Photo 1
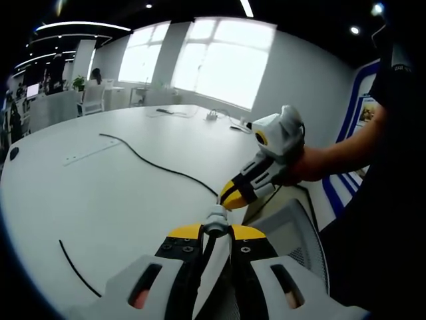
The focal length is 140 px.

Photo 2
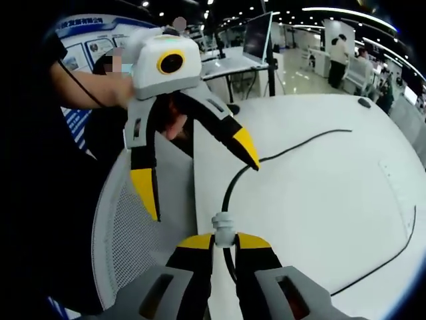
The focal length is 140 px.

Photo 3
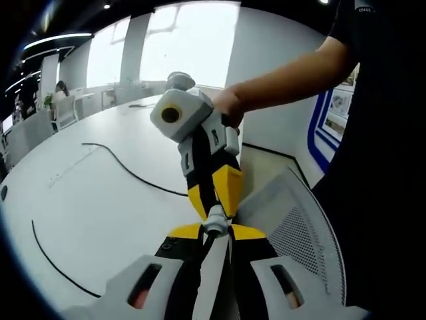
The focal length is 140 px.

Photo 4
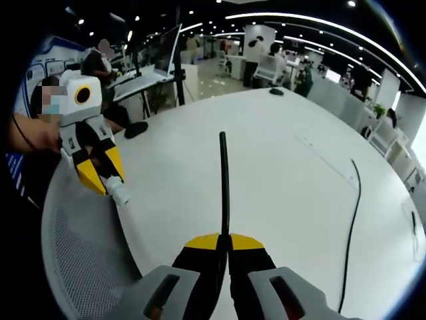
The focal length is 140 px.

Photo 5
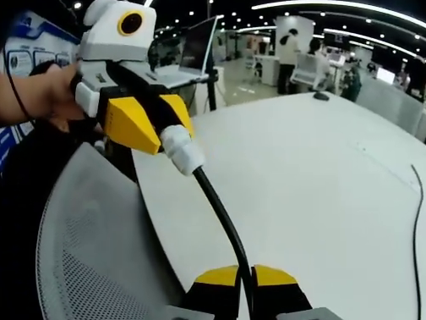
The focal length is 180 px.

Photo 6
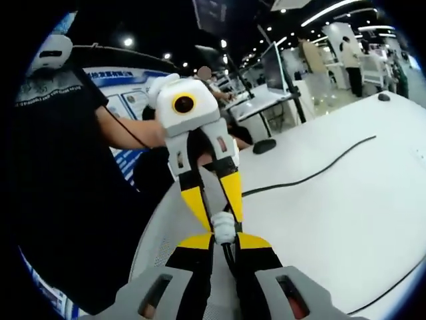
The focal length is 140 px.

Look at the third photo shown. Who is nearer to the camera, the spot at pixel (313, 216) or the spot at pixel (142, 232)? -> spot at pixel (313, 216)
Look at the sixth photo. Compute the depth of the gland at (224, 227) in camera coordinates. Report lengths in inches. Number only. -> 4.5
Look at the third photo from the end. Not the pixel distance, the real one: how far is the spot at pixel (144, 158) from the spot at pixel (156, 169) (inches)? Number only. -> 2.6
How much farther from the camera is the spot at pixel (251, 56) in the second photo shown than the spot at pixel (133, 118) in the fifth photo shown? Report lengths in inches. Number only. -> 15.1
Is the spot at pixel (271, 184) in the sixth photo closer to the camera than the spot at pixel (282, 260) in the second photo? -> No
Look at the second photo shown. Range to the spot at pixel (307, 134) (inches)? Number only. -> 14.2
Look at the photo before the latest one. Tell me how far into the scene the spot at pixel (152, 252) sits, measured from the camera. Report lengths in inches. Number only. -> 10.0
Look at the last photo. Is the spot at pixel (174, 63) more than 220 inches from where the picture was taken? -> No
